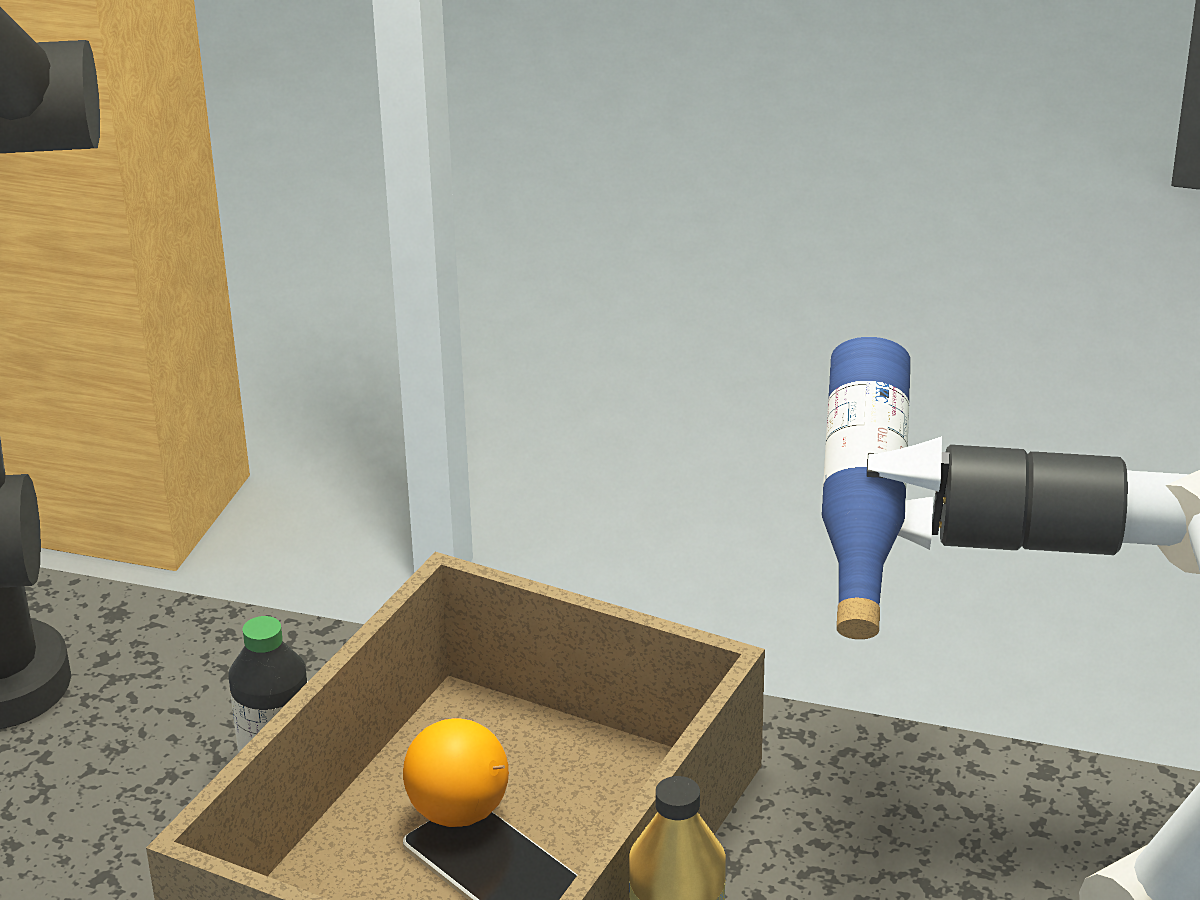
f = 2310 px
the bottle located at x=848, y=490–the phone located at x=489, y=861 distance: 0.41 m
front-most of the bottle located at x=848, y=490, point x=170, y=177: the bottle located at x=848, y=490
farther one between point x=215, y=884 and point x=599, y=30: point x=599, y=30
